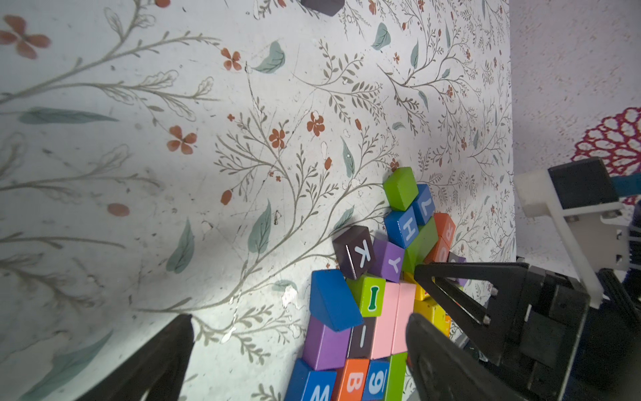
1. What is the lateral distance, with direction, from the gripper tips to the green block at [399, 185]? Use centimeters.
8.7 cm right.
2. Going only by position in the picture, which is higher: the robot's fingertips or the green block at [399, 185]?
The green block at [399, 185].
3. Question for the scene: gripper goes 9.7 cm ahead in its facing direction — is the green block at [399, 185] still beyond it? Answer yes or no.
Yes.
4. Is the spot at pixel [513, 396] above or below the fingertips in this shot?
Below.
